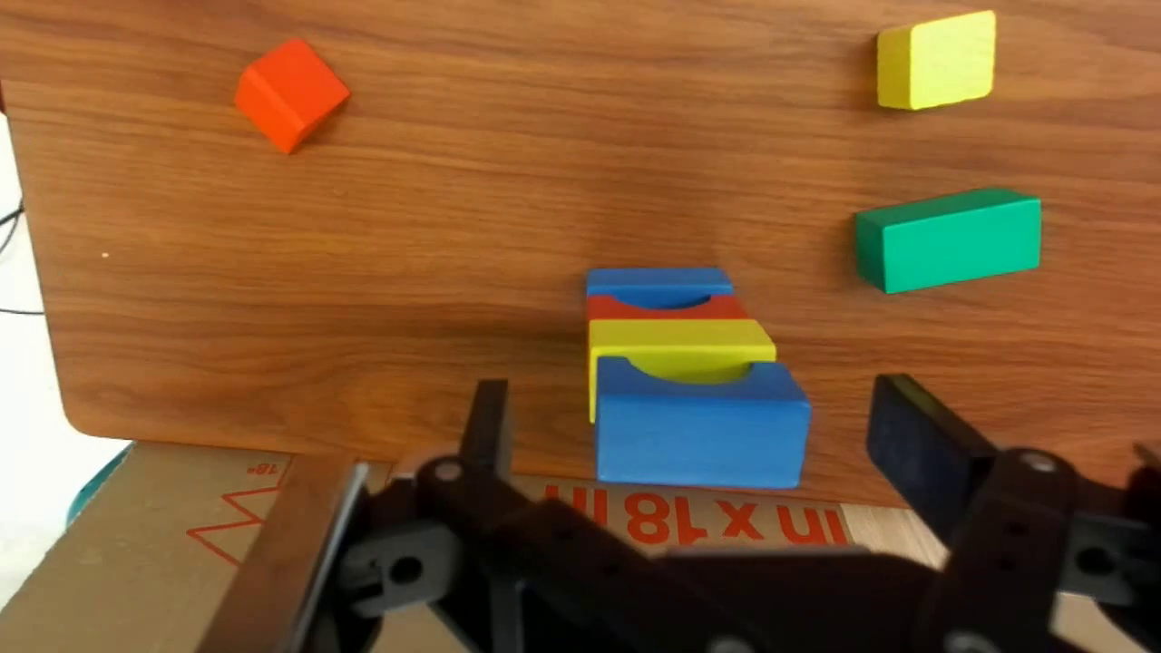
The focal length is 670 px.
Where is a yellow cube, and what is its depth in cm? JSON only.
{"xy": [948, 63], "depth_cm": 23.7}
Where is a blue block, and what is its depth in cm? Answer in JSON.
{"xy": [703, 439], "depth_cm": 19.2}
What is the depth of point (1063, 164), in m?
0.277
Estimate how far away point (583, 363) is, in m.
0.315
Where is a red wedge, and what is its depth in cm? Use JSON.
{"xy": [292, 94], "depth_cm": 25.8}
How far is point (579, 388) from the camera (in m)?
0.320
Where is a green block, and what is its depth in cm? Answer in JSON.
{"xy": [961, 244], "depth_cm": 26.2}
